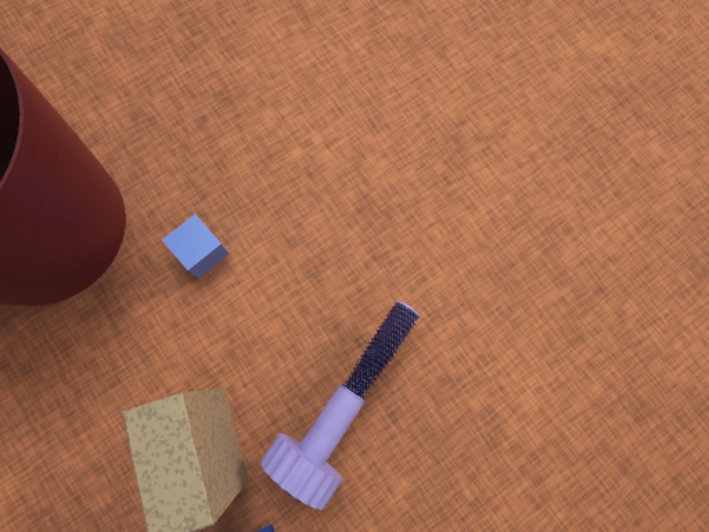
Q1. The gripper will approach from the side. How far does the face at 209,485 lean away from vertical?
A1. around 1°

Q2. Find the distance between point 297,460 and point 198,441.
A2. around 2.1 inches

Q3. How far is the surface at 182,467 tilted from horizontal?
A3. around 0°

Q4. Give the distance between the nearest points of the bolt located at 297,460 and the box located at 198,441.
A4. around 0.5 inches

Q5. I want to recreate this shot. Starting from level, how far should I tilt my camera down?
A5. around 77°

